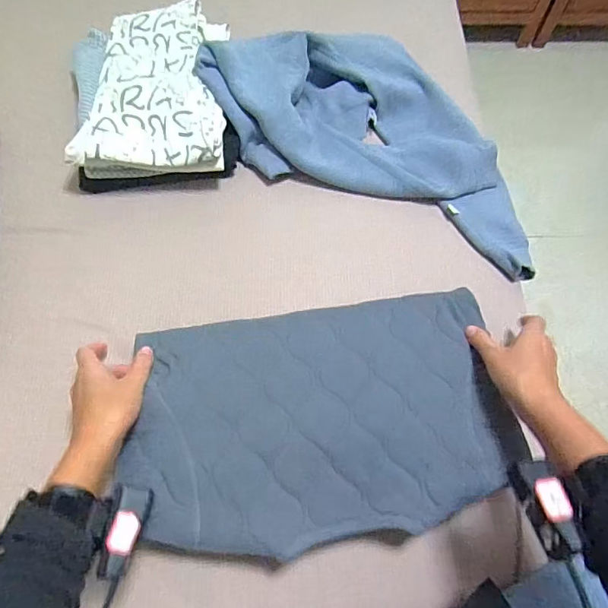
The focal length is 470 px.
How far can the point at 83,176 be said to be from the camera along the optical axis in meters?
0.631

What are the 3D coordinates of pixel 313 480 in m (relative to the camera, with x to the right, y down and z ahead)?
(0.009, 0.172, 0.457)

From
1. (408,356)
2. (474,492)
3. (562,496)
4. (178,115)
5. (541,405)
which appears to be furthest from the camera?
(178,115)

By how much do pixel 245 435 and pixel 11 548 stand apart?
0.205 m

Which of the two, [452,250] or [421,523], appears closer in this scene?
[421,523]

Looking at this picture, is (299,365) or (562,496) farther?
(299,365)

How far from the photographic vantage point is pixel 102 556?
0.375m

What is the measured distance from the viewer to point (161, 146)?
0.613 meters

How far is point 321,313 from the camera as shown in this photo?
525mm

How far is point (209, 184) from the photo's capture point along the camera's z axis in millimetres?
658

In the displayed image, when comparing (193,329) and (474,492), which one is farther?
(193,329)

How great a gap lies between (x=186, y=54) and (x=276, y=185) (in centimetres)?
21.4

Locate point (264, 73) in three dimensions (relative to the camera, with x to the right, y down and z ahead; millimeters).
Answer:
(-55, -322, 654)

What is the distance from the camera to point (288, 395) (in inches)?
18.88

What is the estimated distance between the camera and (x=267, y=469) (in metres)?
0.455

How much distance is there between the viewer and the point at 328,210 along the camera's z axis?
663mm

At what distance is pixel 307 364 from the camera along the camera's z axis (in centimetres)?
49.4

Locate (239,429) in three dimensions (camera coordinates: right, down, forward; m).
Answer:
(-0.065, 0.126, 0.471)

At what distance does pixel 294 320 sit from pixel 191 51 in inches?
16.31

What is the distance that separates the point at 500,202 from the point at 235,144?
0.385 meters

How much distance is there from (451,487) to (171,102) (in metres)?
0.574

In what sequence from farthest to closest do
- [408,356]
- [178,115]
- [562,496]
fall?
[178,115], [408,356], [562,496]

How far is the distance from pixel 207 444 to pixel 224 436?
0.69 inches
